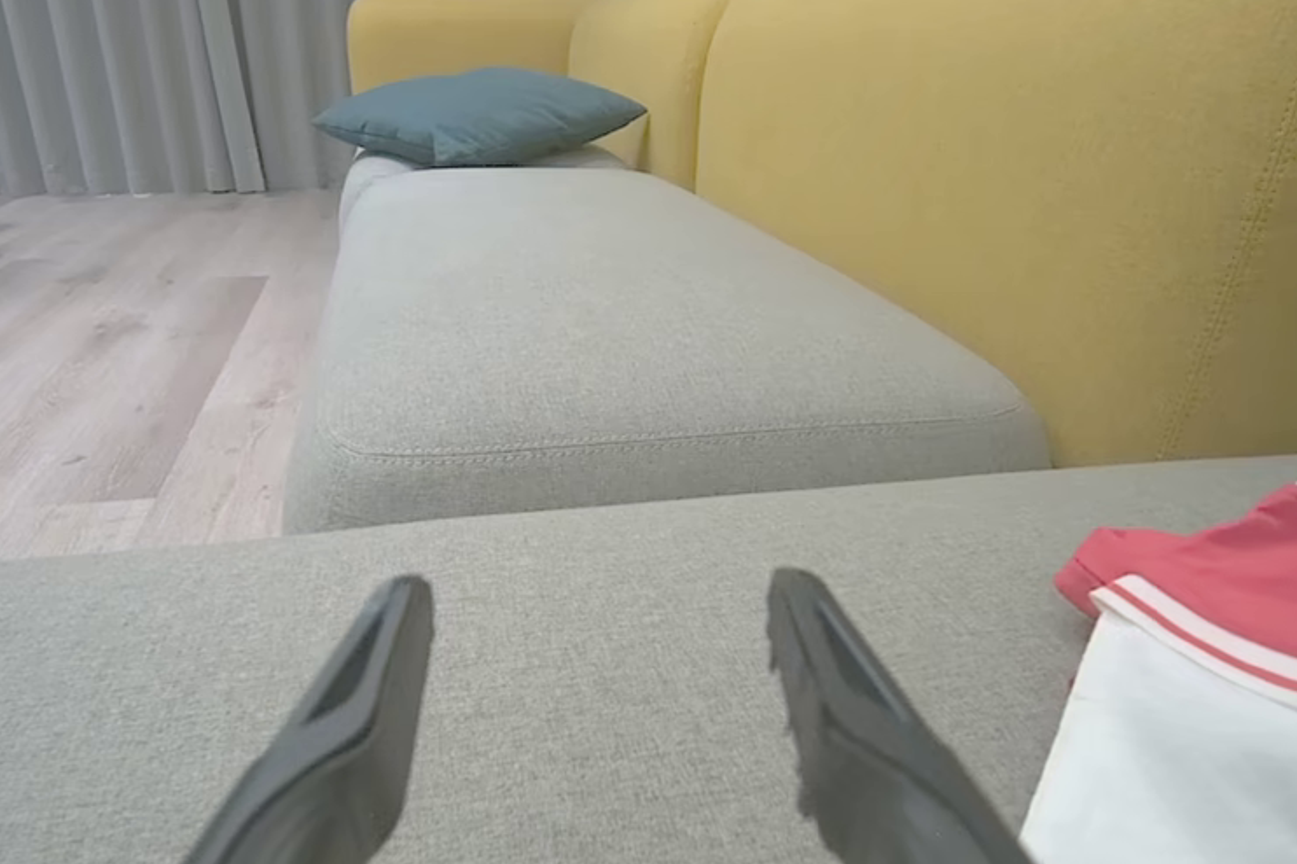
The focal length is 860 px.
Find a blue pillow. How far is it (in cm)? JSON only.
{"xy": [490, 114], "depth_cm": 151.3}
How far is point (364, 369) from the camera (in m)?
0.625
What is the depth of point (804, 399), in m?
0.598
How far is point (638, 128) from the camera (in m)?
1.737
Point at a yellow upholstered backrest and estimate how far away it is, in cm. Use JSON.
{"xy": [1180, 140], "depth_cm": 55.5}
